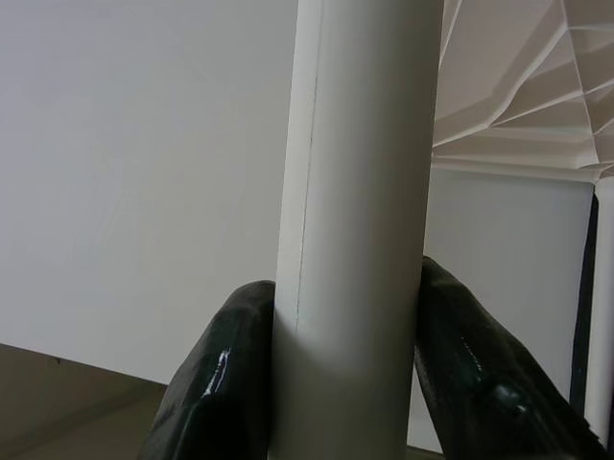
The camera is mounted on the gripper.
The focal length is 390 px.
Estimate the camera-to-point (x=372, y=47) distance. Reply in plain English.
The range from the camera to point (x=372, y=47) is 73 mm.
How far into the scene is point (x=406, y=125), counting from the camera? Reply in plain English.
From the viewpoint of this photo, point (x=406, y=125) is 74 mm away.
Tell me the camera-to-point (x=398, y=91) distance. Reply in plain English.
Point (x=398, y=91) lies at roughly 74 mm from the camera.
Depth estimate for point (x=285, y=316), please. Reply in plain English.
In this image, the depth of point (x=285, y=316) is roughly 76 mm.
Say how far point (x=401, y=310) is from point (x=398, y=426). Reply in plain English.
The vector from point (x=401, y=310) to point (x=398, y=426) has a length of 24 mm.
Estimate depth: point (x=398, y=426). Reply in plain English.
Looking through the camera, point (x=398, y=426) is about 78 mm away.
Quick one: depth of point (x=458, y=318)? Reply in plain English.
Measured from the camera, point (x=458, y=318) is 72 mm away.
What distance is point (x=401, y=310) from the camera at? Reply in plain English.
Along the camera's viewing axis, point (x=401, y=310) is 75 mm out.
